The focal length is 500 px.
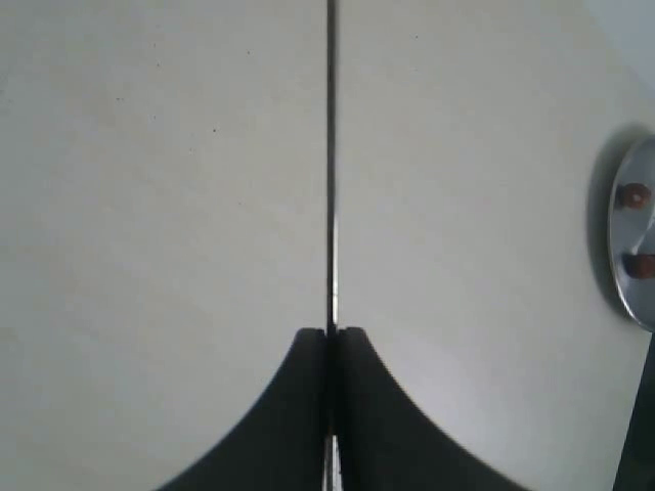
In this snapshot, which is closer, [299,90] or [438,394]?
[299,90]

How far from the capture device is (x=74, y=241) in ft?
0.773

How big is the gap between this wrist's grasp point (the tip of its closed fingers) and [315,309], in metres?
0.189

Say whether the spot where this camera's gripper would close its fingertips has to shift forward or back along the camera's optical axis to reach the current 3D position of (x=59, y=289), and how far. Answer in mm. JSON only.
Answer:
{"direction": "forward", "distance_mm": 112}

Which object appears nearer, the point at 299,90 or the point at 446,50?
the point at 299,90

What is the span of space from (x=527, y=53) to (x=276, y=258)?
0.288m

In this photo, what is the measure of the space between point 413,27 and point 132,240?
0.239 meters

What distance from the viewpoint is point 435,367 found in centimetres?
36.3

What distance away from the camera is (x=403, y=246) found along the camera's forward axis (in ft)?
1.140

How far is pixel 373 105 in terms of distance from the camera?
33.4cm

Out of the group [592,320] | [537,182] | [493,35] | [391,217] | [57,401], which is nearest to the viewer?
[57,401]

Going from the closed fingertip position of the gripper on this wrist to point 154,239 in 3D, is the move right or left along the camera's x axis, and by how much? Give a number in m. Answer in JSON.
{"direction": "left", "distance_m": 0.088}

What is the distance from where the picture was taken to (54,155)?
23.1 centimetres

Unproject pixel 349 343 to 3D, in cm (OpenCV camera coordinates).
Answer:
(0.5, 2.4, 10.6)

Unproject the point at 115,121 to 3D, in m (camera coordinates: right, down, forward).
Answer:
(-0.102, -0.051, 0.246)

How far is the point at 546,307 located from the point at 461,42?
0.232 meters

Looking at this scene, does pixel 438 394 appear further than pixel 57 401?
Yes

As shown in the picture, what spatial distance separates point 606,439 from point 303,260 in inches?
15.11

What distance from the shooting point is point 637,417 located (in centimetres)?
55.5

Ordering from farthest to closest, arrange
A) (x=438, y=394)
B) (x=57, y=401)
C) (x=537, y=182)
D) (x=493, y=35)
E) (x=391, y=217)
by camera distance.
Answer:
(x=537, y=182) > (x=493, y=35) > (x=438, y=394) > (x=391, y=217) > (x=57, y=401)

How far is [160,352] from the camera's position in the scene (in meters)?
0.257

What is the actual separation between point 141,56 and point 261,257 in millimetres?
121

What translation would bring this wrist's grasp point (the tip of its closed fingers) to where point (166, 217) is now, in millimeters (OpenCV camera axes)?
(-83, -38, 138)

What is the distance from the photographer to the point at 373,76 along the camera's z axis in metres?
0.334

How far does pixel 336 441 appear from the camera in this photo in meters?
0.109

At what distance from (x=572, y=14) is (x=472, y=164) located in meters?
0.197

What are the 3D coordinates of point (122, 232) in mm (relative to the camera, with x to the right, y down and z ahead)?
(-99, 3, 247)
